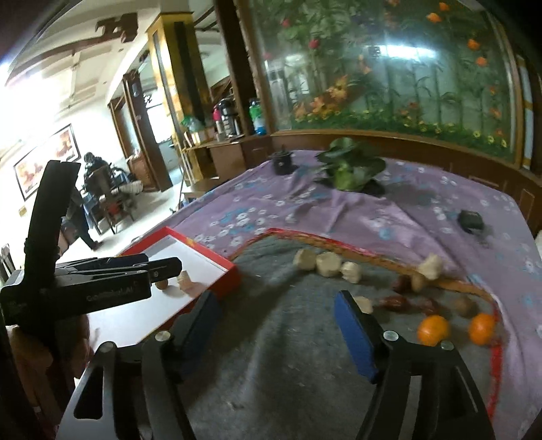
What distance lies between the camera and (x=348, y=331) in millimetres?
90

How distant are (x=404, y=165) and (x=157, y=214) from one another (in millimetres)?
2909

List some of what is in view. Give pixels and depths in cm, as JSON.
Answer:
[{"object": "grey mat", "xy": [288, 355], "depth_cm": 18.5}]

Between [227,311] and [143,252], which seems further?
[143,252]

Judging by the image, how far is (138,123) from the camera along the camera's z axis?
8.718ft

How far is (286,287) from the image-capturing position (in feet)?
0.842

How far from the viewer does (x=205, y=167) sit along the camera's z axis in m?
2.158

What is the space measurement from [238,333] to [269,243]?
0.505ft

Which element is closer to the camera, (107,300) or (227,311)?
(107,300)

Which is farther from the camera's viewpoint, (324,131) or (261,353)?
(324,131)

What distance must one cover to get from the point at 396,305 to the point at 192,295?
0.829 feet

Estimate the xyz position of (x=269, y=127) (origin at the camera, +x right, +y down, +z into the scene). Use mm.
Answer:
(-27, -872, 1445)

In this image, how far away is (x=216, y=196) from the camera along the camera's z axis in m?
0.553

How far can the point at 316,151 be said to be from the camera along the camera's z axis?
0.723 m

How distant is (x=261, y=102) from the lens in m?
1.319

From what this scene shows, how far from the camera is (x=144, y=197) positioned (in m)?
3.543

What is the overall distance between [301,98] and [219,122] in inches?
33.93

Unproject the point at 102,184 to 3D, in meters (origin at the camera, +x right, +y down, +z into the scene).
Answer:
(-2.428, -0.793, 2.163)
